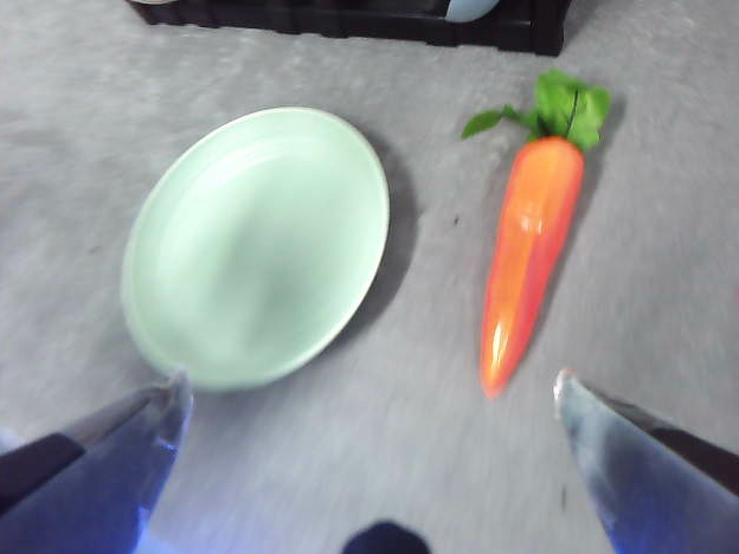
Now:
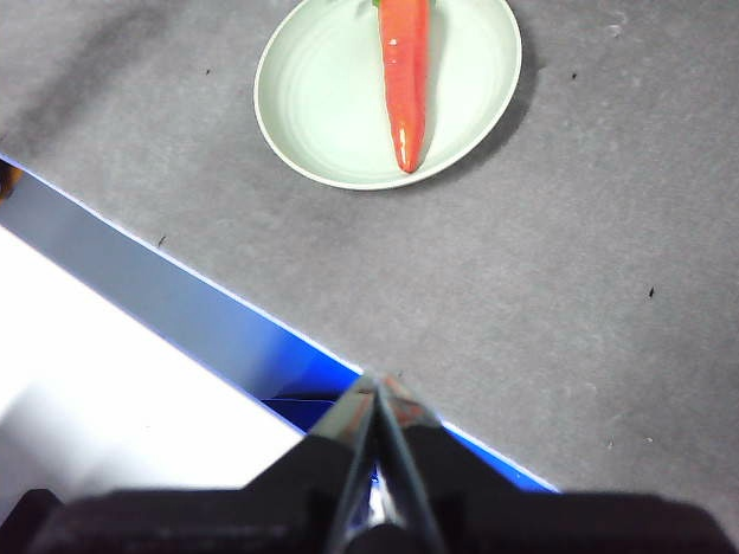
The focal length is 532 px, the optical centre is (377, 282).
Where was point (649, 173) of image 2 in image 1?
[547, 338]
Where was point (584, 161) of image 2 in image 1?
[474, 327]
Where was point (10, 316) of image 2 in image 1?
out of view
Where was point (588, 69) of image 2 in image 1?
[470, 210]
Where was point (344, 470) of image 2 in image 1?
on the gripper
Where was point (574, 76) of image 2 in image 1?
[457, 221]
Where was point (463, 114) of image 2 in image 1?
[341, 279]
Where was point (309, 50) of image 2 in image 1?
[186, 217]
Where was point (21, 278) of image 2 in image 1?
out of view
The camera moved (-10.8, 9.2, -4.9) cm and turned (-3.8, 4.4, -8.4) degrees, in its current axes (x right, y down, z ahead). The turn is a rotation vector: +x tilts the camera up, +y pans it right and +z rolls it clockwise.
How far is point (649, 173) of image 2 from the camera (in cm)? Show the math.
Same point in image 1: (547, 338)
Lens distortion: small
Corrected for the turn = (547, 338) rotated by (3.8, -4.4, 8.4) degrees = (495, 322)
Shift in x = 495 - 649 = -154 px
Pixels from centre = 495 - 377 = 118 px
Depth = (focal length · move right - pixels from centre · move ahead) / shift = (532 · (-10.8) - 118 · (-4.9)) / (-154) = (-5745.6 - (-578.2)) / (-154) = -5167.4 / (-154) = 33.6 cm
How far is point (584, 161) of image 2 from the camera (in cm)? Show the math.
Same point in image 1: (474, 327)
Lens distortion: small
Corrected for the turn = (474, 327) rotated by (3.8, -4.4, 8.4) degrees = (427, 302)
Shift in x = 427 - 584 = -157 px
Pixels from centre = 427 - 377 = 50 px
Depth = (focal length · move right - pixels from centre · move ahead) / shift = (532 · (-10.8) - 50 · (-4.9)) / (-157) = (-5745.6 - (-245)) / (-157) = -5500.6 / (-157) = 35.0 cm
